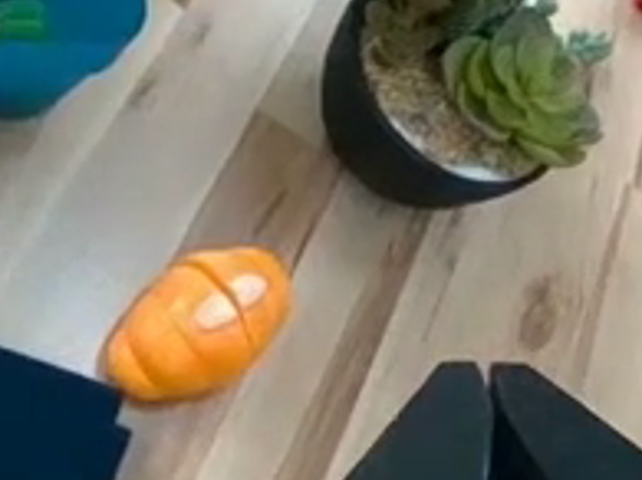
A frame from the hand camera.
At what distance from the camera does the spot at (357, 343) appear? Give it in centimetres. 42
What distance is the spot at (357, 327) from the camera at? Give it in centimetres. 42
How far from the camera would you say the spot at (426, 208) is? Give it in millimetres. 430
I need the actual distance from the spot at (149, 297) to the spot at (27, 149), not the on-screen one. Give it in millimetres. 69
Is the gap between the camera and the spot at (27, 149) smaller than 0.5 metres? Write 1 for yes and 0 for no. 1
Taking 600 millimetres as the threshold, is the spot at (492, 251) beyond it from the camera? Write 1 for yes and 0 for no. 0
